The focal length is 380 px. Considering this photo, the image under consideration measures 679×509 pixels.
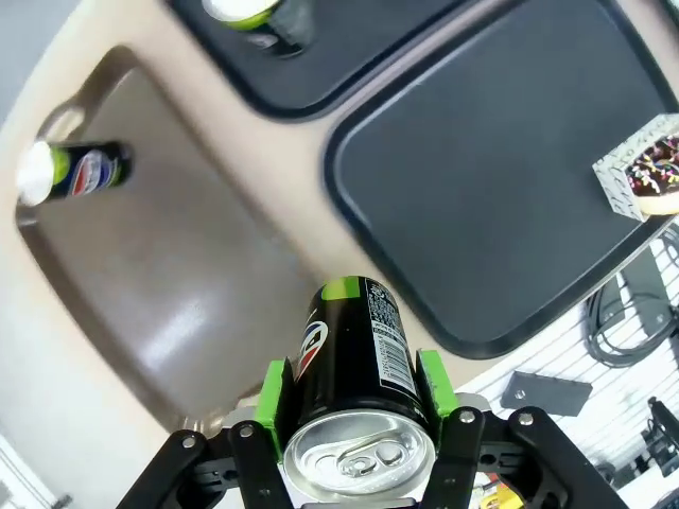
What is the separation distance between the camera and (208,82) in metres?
0.311

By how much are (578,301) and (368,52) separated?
0.994ft

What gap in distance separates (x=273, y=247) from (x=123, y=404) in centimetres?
33.7

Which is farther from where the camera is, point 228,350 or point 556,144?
point 228,350

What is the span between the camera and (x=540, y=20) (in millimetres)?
259

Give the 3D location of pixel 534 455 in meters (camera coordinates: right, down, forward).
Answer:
(0.048, 0.047, 0.083)

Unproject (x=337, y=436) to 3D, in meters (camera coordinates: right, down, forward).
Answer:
(-0.003, 0.047, 0.103)

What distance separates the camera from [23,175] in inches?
9.17

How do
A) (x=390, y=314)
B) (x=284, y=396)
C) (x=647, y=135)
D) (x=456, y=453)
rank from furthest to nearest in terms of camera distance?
(x=647, y=135) → (x=390, y=314) → (x=284, y=396) → (x=456, y=453)

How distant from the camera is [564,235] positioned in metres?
0.317

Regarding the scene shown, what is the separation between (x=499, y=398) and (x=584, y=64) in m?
0.471

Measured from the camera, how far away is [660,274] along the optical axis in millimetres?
441

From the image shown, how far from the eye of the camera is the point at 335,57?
0.293m

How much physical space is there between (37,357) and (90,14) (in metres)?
0.503

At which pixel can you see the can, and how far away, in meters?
(355, 355), 0.124 meters

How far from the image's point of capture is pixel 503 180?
310 millimetres

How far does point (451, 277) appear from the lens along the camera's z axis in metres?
0.341
